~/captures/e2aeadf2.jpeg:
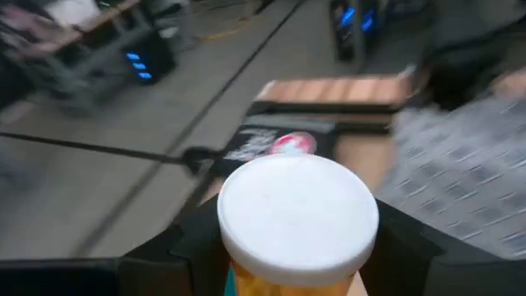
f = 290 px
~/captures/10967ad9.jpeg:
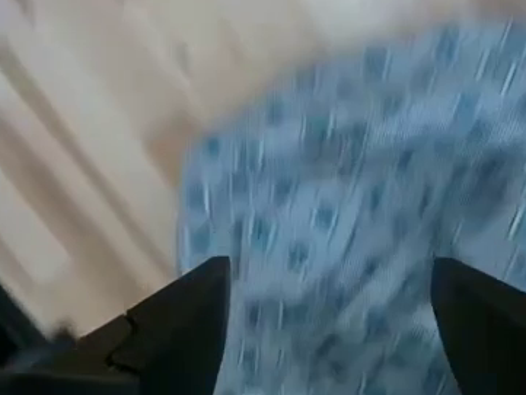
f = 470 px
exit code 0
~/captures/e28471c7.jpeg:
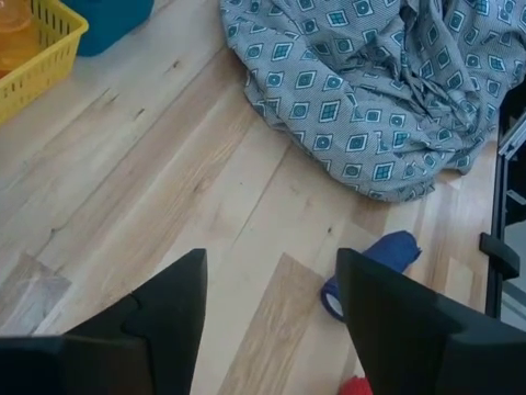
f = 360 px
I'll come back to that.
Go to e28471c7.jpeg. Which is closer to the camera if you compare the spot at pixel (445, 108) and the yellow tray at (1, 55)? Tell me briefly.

The closer one is the yellow tray at (1, 55).

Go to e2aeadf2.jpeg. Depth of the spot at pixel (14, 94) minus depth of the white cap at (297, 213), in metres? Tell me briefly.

About 3.15 meters.

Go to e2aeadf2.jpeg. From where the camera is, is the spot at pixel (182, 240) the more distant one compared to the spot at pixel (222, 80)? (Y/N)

N

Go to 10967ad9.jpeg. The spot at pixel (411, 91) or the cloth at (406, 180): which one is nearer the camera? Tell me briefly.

The spot at pixel (411, 91) is closer to the camera.

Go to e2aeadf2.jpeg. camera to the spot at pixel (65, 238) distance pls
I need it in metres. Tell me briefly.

The camera is 1.76 meters from the spot at pixel (65, 238).

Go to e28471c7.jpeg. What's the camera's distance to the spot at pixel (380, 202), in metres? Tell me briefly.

Close to 0.40 meters.

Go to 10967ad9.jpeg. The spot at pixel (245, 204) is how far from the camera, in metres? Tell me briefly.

Looks like 0.27 meters.

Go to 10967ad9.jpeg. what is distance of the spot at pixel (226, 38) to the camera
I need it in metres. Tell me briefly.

Roughly 0.30 meters from the viewpoint.

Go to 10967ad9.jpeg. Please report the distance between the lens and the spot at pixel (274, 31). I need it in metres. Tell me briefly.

That's 0.30 meters.

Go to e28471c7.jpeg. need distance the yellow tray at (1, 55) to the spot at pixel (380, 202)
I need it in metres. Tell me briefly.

Somewhere around 0.39 meters.

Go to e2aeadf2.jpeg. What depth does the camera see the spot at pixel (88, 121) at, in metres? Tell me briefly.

Depth: 2.95 meters.

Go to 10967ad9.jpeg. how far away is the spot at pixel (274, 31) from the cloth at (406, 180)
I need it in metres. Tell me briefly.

The distance is about 0.12 meters.

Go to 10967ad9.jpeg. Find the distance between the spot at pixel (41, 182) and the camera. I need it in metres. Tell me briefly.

The depth is 0.32 meters.

